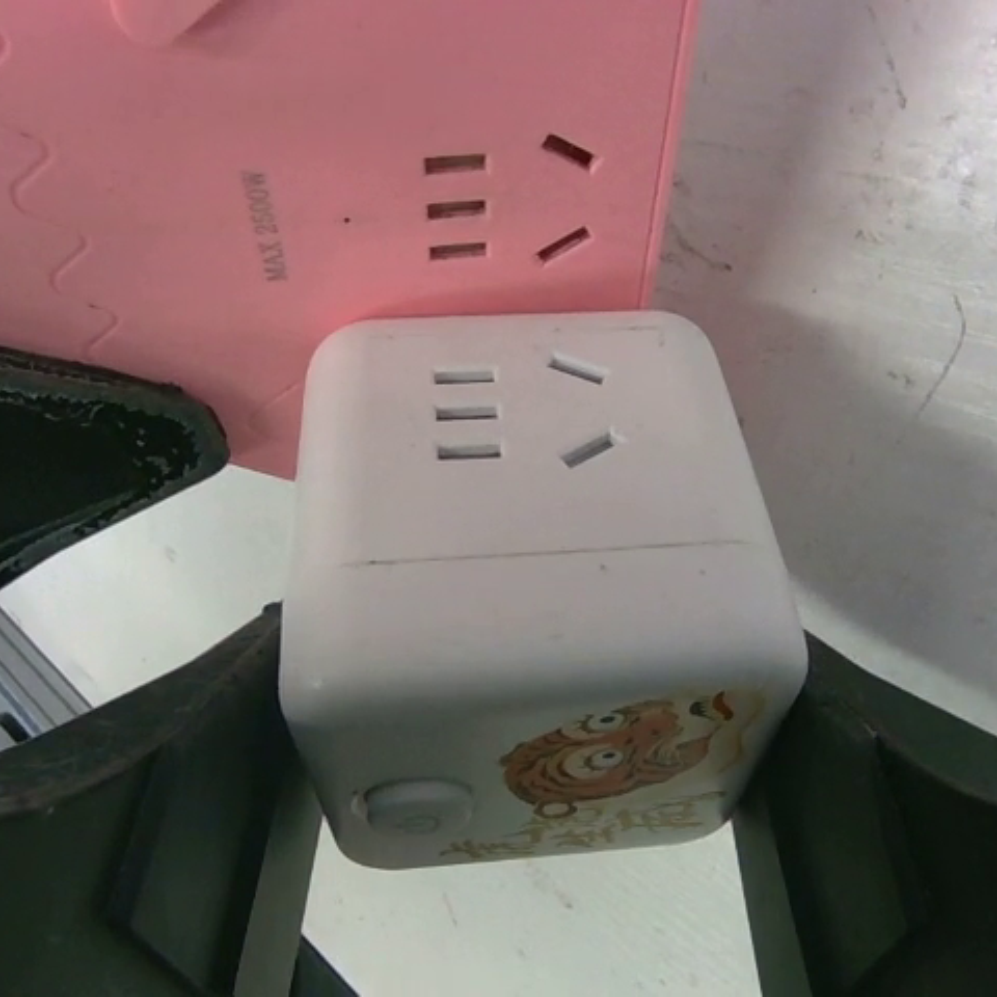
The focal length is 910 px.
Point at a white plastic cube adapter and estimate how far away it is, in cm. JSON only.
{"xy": [543, 632], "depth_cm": 9.2}
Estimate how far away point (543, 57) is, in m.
0.101
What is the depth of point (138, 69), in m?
0.094
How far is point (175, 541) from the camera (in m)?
0.339
